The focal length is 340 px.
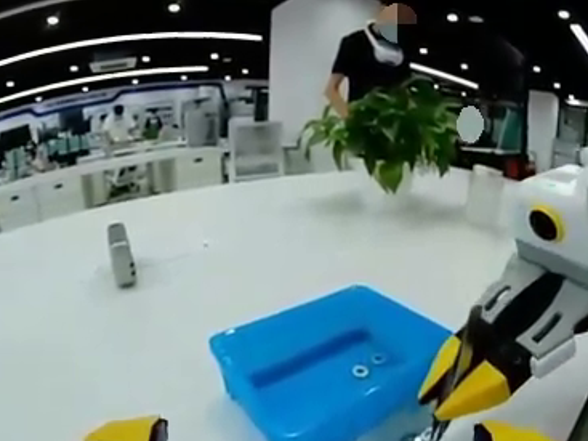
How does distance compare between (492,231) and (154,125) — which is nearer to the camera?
(492,231)

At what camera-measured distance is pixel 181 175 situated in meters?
2.511

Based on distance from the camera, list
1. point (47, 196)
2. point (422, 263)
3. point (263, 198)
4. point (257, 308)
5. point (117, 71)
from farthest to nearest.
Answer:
point (117, 71)
point (47, 196)
point (263, 198)
point (422, 263)
point (257, 308)

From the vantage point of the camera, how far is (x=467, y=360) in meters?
0.179

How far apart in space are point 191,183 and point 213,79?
3247 millimetres

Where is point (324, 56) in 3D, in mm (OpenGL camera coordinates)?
(241, 1476, -2781)

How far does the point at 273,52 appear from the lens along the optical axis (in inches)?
134.09

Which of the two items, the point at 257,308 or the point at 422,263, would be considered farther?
the point at 422,263

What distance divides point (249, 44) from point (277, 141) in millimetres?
2985

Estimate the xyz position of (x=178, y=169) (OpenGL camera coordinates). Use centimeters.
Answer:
(-89.1, 40.8, -249.5)

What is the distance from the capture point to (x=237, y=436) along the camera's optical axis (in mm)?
210

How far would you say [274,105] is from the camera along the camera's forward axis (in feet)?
11.469

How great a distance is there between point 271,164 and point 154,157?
3.229ft

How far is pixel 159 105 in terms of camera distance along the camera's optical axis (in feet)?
15.903

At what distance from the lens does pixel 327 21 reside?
8.905 feet

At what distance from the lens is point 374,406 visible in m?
0.201

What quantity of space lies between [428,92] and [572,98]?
5.117 m

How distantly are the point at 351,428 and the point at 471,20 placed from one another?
4368mm

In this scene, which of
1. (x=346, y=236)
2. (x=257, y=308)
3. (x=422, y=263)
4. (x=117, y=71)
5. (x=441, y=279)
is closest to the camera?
(x=257, y=308)

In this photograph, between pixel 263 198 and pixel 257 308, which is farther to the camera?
pixel 263 198

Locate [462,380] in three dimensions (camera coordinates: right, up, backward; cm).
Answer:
(10.4, -9.9, -17.5)

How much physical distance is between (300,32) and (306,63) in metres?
0.371

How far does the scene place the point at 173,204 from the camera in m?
0.901
